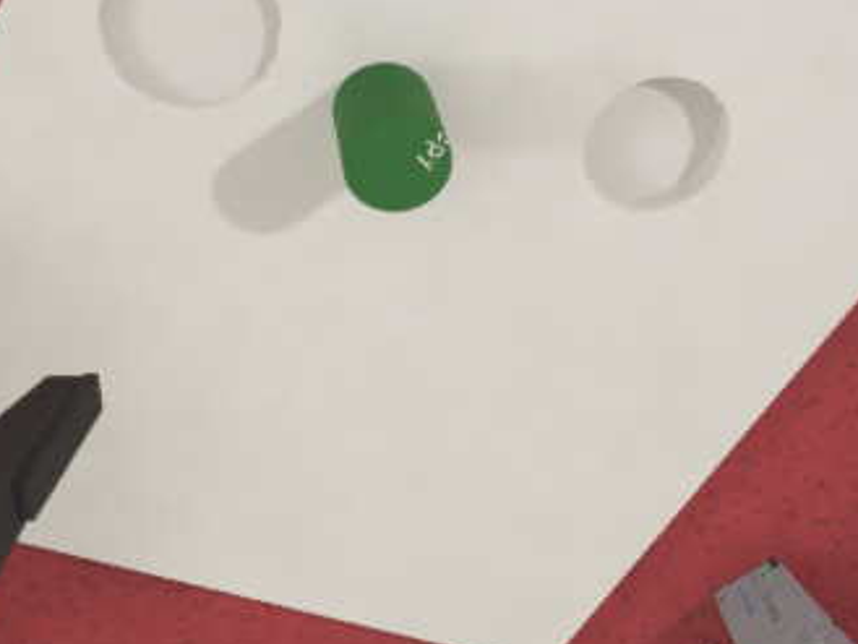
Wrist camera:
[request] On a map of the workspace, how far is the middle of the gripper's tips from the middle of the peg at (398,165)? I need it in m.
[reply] 0.015 metres
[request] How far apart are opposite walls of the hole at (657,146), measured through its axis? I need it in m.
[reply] 0.033 metres
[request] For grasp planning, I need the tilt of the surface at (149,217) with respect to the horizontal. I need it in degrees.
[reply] 0°
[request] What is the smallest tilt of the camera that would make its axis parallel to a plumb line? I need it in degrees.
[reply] 38°
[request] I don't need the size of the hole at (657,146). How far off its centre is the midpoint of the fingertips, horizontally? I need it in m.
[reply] 0.063 metres
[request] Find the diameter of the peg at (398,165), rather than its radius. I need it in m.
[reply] 0.020 metres
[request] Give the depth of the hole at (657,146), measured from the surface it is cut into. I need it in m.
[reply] 0.006 metres
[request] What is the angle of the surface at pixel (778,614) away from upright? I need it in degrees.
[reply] 0°
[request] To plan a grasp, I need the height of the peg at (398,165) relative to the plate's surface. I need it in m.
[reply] 0.023 metres
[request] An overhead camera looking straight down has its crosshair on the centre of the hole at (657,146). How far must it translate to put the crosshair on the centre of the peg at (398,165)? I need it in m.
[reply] 0.060 metres
